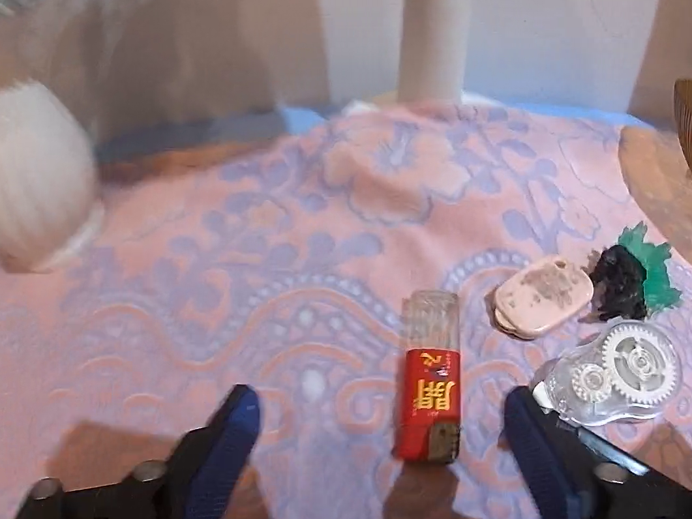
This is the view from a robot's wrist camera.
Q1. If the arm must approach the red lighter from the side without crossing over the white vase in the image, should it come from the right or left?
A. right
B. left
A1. A

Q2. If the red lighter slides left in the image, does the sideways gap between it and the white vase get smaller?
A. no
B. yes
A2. B

